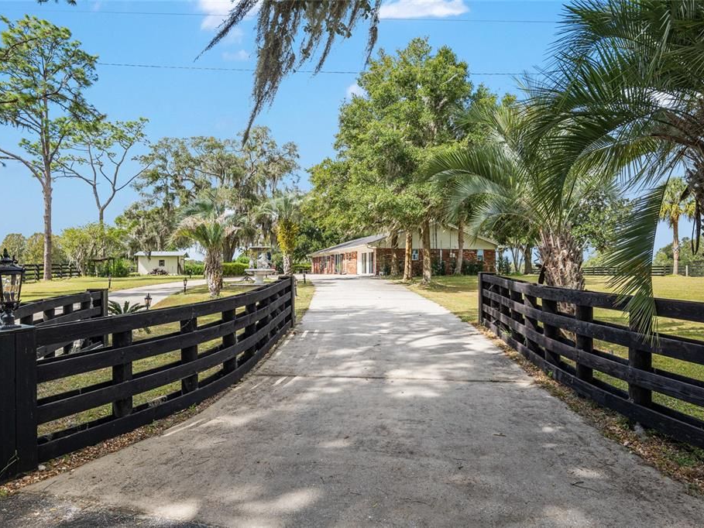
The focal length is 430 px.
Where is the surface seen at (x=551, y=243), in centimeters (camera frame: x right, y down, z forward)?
(383, -39, 820)

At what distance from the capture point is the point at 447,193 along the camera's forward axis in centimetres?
1158

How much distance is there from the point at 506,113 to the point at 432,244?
25.4 meters

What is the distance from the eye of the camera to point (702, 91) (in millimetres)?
3287

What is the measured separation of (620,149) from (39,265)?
117ft

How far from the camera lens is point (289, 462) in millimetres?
2821

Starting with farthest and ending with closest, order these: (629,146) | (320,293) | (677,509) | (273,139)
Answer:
(273,139) > (320,293) > (629,146) > (677,509)

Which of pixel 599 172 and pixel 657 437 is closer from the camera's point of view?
pixel 657 437

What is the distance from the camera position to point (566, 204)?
15.0 feet

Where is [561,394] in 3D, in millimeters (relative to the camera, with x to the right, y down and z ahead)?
(2072, 1288, 4209)

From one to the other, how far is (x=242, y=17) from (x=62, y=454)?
3.61 m

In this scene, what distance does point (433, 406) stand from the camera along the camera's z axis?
13.0 ft

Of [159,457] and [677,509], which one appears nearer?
[677,509]

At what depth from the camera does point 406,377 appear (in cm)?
497

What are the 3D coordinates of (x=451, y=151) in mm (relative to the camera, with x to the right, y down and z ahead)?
(1840, -2072, 7869)

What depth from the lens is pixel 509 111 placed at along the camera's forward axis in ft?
24.4

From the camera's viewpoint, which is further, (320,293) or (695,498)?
(320,293)

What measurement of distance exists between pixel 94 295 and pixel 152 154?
4187cm

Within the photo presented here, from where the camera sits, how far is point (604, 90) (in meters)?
3.28

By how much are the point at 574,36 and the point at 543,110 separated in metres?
0.73

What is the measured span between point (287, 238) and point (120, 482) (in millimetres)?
21237

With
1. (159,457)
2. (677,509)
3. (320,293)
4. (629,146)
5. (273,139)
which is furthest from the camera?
(273,139)

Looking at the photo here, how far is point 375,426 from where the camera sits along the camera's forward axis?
345 cm
